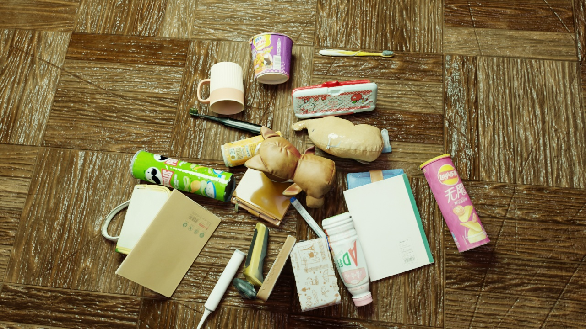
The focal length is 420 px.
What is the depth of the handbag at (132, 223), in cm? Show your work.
Edge pixels: (161, 185), (115, 251)
True size ~ 18.6 cm
Size in the image = sqrt((161 - 115)**2 + (251 - 185)**2) = 80 px
Depth = focal length * true size / size in the image = 420 * 18.6 / 80 = 97.7 cm
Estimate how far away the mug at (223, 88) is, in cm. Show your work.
Edge pixels: (221, 61), (221, 114)
True size ~ 13.0 cm
Size in the image = 114 - 61 = 53 px
Depth = focal length * true size / size in the image = 420 * 13.0 / 53 = 103.0 cm
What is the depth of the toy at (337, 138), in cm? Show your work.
Edge pixels: (292, 126), (382, 148)
True size ~ 21.7 cm
Size in the image = sqrt((382 - 292)**2 + (148 - 126)**2) = 93 px
Depth = focal length * true size / size in the image = 420 * 21.7 / 93 = 98.0 cm
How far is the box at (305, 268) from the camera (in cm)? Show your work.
Edge pixels: (257, 295), (340, 295)
True size ~ 17.0 cm
Size in the image = 340 - 257 = 83 px
Depth = focal length * true size / size in the image = 420 * 17.0 / 83 = 86.0 cm
